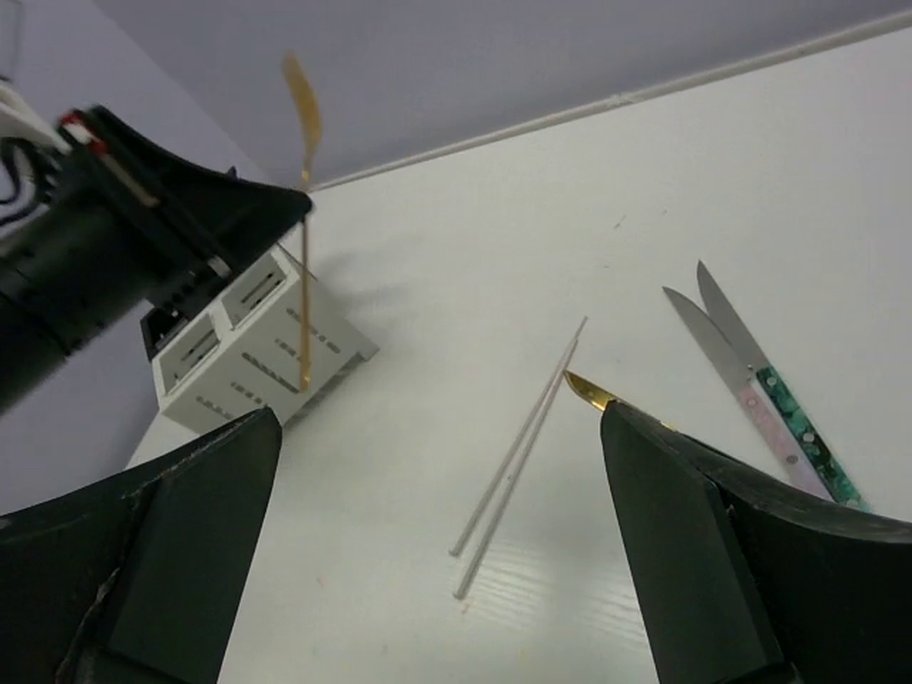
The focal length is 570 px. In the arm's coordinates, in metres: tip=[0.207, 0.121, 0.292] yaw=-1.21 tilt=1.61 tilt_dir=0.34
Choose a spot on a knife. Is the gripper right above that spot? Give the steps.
Knife: at (720, 309)
Spot straight below the gripper: (693, 652)
Error right in the image ≈ 0.089 m
Error up in the image ≈ 0.226 m
Image right, in the arm's axes = (cos(yaw), sin(yaw)) = (cos(-1.21), sin(-1.21)) = (0.353, -0.936)
Image up, in the arm's axes = (-sin(yaw), cos(yaw)) = (0.936, 0.353)
Move = error right · image right + error up · image up = 0.089 · (0.353, -0.936) + 0.226 · (0.936, 0.353) = (0.243, -0.004) m
Goal = tip + move = (0.207, 0.121) + (0.243, -0.004) = (0.450, 0.117) m
Distance to move = √(0.243² + (-0.004)²) = 0.243 m
Lined up (within 0.02 m)? 0.243 ≥ 0.02, so no
